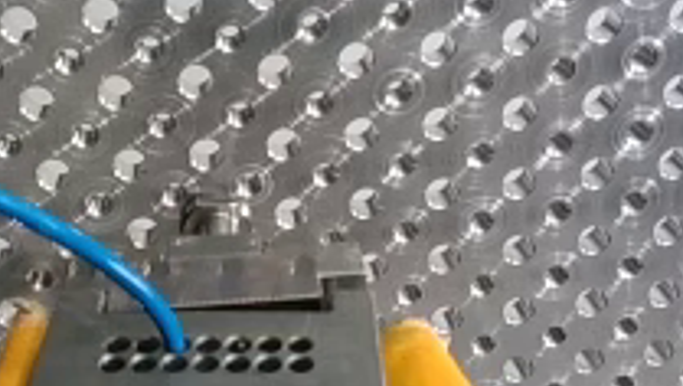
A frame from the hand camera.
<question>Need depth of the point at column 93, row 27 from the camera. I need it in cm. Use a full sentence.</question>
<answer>The point at column 93, row 27 is at a depth of 23.8 cm.</answer>
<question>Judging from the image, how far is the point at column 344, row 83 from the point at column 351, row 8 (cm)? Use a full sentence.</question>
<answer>The actual distance between the point at column 344, row 83 and the point at column 351, row 8 is close to 1.9 cm.</answer>
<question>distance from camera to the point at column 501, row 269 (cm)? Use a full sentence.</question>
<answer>Looking through the camera, the point at column 501, row 269 is about 28.2 cm away.</answer>
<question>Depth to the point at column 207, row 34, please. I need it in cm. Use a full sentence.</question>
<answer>Looking through the camera, the point at column 207, row 34 is about 24.1 cm away.</answer>
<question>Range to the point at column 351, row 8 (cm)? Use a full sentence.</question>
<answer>The distance from the camera to the point at column 351, row 8 is 24.4 cm.</answer>
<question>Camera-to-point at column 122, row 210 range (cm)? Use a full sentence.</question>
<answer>From the look of it, the point at column 122, row 210 is 25.9 cm from the camera.</answer>
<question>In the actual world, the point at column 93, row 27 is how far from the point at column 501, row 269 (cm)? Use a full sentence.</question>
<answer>The straight-line distance between the point at column 93, row 27 and the point at column 501, row 269 is 13.0 cm.</answer>
